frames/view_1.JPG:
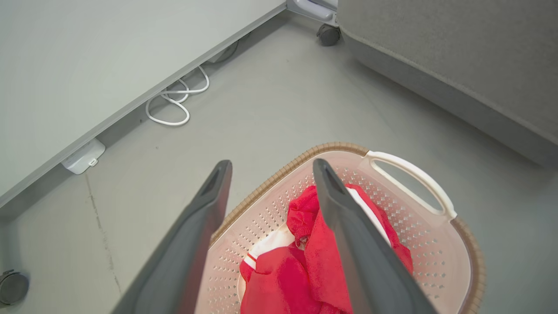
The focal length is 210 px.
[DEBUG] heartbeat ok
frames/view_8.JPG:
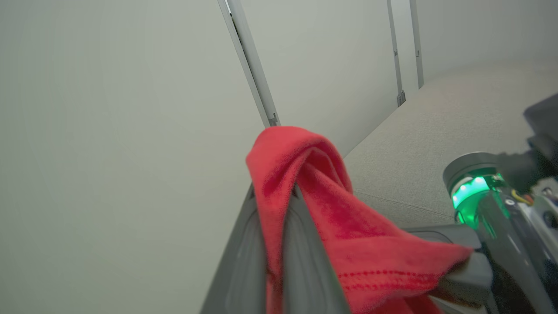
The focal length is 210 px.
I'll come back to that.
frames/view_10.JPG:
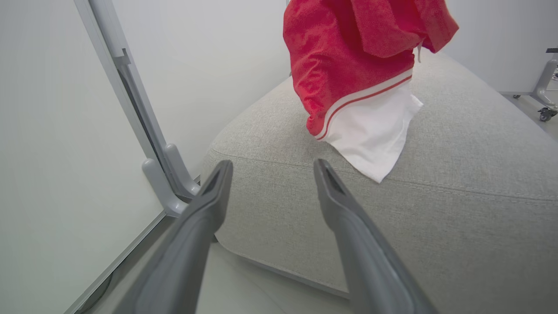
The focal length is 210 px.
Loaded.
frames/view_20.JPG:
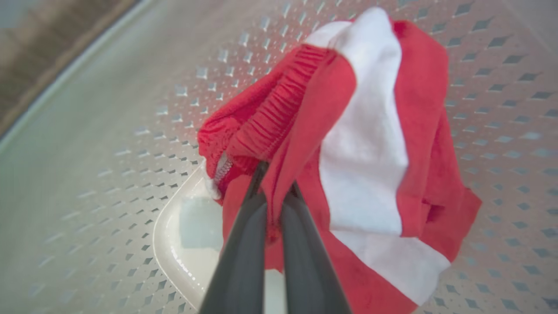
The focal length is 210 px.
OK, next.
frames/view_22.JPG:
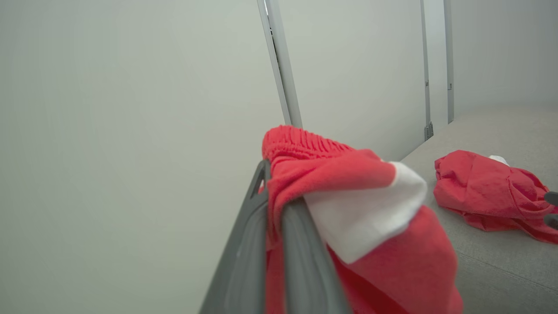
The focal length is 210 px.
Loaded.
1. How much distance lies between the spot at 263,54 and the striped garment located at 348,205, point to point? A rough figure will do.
67 centimetres
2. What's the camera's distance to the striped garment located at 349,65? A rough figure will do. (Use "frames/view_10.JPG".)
24 centimetres
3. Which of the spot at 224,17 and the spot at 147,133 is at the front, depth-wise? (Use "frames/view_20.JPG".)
the spot at 224,17
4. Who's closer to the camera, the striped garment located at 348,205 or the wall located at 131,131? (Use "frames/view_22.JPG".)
the striped garment
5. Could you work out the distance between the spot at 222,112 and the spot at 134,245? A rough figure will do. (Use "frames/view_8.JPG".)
43 centimetres
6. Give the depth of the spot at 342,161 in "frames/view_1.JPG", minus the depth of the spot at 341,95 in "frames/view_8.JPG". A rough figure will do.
-75 centimetres
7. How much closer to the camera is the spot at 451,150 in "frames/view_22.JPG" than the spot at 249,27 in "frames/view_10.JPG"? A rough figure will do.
30 centimetres
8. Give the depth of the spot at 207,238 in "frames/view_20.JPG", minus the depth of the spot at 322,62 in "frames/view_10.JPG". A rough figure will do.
-4 centimetres
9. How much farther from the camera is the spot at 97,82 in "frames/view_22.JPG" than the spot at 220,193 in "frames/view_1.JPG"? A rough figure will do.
35 centimetres
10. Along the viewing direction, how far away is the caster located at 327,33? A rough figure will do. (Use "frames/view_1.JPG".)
61 centimetres
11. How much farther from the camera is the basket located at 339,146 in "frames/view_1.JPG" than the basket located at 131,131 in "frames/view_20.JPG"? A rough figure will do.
18 centimetres
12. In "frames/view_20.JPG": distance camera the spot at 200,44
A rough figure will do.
9 centimetres
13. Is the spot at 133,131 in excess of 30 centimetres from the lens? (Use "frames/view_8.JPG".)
yes
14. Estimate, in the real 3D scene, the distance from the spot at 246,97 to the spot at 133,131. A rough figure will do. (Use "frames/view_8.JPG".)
34 centimetres
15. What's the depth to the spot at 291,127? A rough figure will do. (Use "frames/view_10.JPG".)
35 centimetres
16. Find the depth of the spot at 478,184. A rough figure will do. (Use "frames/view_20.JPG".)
16 centimetres
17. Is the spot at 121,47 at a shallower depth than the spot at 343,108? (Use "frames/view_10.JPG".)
no
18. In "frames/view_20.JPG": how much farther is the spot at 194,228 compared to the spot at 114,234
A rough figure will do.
5 centimetres
